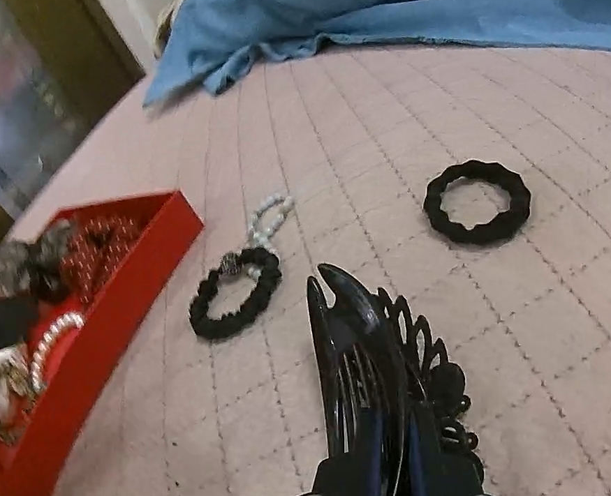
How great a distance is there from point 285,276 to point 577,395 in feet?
0.509

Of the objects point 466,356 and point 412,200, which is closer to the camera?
point 466,356

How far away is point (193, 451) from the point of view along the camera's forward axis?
0.582 ft

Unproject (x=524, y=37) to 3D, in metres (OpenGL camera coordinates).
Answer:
(0.183, 0.199, -0.316)

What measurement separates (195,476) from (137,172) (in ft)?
1.251

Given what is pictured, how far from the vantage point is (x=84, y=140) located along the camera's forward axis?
112.1cm

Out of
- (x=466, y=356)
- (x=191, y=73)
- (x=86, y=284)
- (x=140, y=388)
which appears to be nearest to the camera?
(x=466, y=356)

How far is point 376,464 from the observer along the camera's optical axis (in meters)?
0.086

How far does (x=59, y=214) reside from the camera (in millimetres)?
412

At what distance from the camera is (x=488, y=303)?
0.163 meters

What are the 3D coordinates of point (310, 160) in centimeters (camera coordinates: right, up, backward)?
(0.2, 6.3, -30.4)

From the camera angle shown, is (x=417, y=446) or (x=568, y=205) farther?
(x=568, y=205)

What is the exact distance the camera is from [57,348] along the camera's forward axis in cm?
29.0

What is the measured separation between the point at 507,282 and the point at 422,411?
3.35 inches

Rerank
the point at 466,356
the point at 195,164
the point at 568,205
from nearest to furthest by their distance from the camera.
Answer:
the point at 466,356, the point at 568,205, the point at 195,164

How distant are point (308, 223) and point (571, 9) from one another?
31.9 cm

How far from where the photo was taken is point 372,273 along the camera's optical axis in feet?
0.669

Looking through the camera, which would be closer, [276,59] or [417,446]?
[417,446]

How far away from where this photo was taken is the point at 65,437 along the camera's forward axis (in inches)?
8.24

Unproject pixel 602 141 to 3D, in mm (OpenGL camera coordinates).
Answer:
(163, 67, -195)

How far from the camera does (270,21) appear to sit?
51.8 centimetres

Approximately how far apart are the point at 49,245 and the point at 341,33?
38.9 cm
